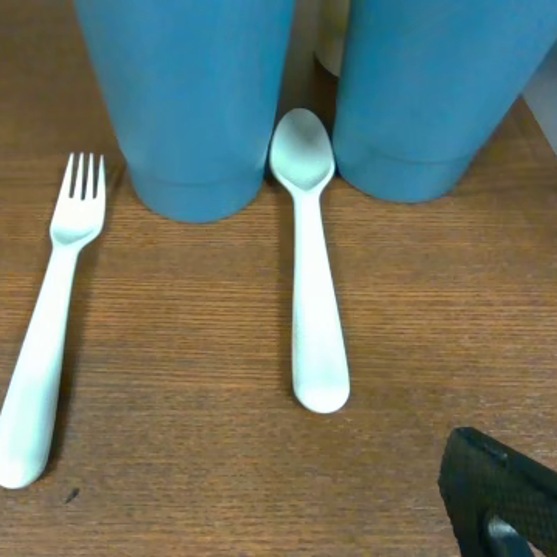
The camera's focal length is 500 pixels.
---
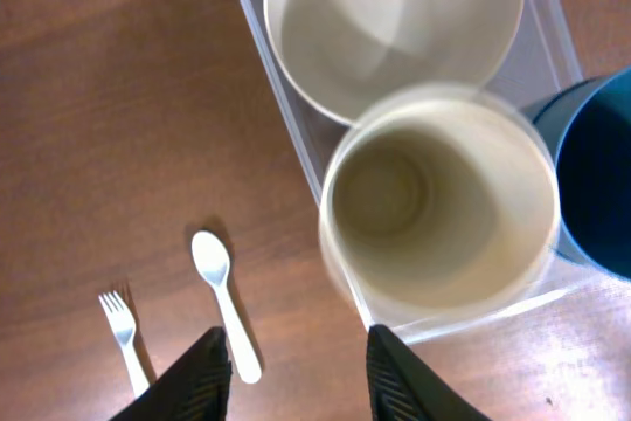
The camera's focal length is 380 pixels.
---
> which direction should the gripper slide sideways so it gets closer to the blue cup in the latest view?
Right.
